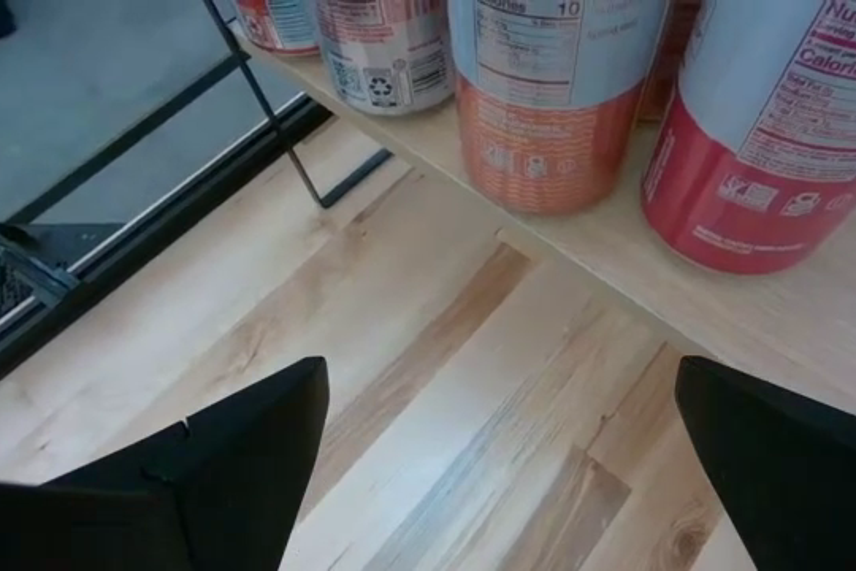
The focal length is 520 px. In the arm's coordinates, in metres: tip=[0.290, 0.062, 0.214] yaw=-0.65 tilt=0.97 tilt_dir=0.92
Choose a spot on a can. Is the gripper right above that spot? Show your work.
Can: pixel (802, 113)
Going straight down, the gripper lands at: (476, 546)
Gap right in the image ≈ 0.065 m
Gap up in the image ≈ 0.047 m
Image right, in the arm's axes = (cos(yaw), sin(yaw)) = (cos(-0.65), sin(-0.65)) = (0.796, -0.605)
Image up, in the arm's axes = (-sin(yaw), cos(yaw)) = (0.605, 0.796)
Move = gap right × image right + gap up × image up = 0.065 × (0.796, -0.605) + 0.047 × (0.605, 0.796) = (0.080, -0.002) m
Goal = tip + move = (0.290, 0.062) + (0.080, -0.002) = (0.370, 0.060) m
Length of the move = √(0.080² + (-0.002)²) = 0.080 m
Lined up (within 0.02 m)? 0.080 ≥ 0.02, so no
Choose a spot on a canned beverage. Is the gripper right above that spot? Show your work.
Canned beverage: pixel (385, 49)
Going straight down, the gripper lands at: (476, 546)
Gap right in the image ≈ -0.036 m
Gap up in the image ≈ 0.137 m
Image right, in the arm's axes = (cos(yaw), sin(yaw)) = (cos(-0.65), sin(-0.65)) = (0.796, -0.605)
Image up, in the arm's axes = (-sin(yaw), cos(yaw)) = (0.605, 0.796)
Move = gap right × image right + gap up × image up = -0.036 × (0.796, -0.605) + 0.137 × (0.605, 0.796) = (0.054, 0.131) m
Goal = tip + move = (0.290, 0.062) + (0.054, 0.131) = (0.344, 0.193) m
Length of the move = √(0.054² + 0.131²) = 0.142 m
Lined up (within 0.02 m)? 0.142 ≥ 0.02, so no
